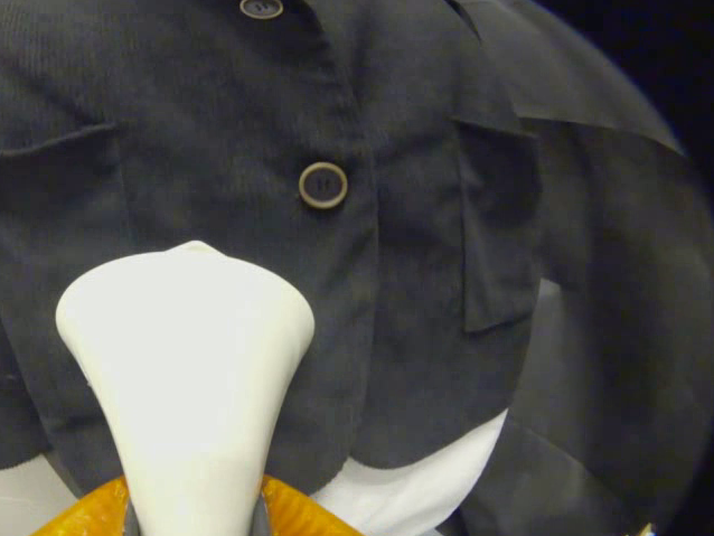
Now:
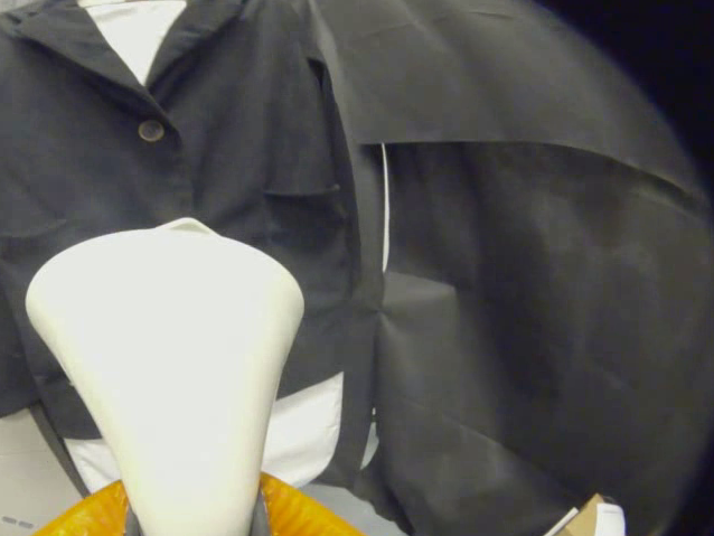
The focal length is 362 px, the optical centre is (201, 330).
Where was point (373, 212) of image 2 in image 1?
hidden
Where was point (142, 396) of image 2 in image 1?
moved
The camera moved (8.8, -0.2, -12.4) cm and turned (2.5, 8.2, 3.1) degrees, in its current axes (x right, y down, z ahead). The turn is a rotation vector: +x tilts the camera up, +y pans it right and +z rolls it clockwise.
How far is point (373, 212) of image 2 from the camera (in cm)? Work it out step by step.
Match in image 1: hidden, so can't triangulate
Estimated depth: about 79.5 cm
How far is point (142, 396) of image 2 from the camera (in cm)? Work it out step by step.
Match in image 1: it moved, so can't triangulate
Estimated depth: about 11.8 cm
